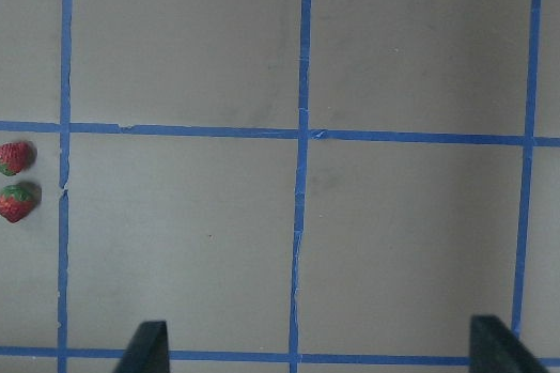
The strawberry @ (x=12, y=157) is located 16.6 in from the end effector's fingertips.
